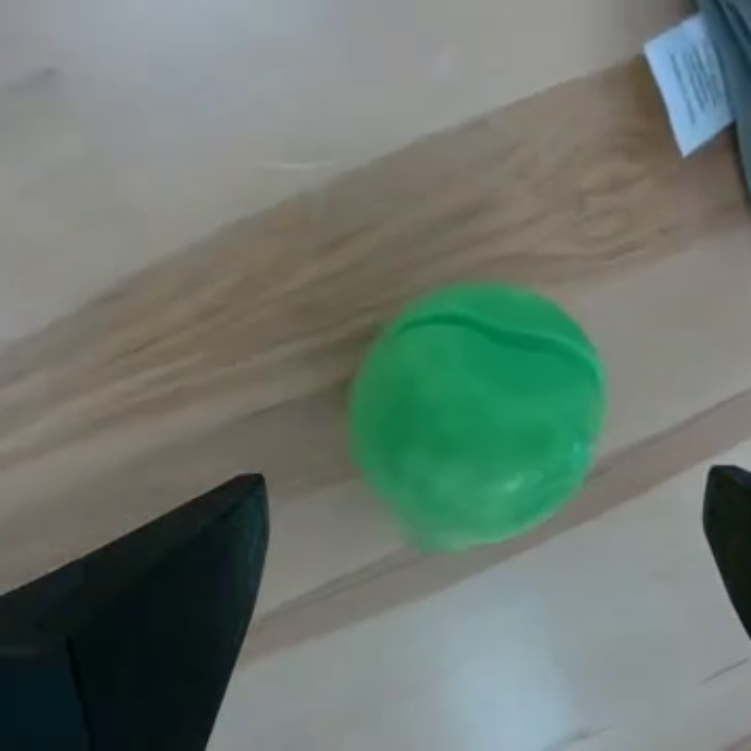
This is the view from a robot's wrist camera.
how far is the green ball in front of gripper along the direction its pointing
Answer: 0.5 inches
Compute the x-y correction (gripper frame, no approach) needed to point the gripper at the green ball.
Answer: Left 0.0 inches and up 0.5 inches
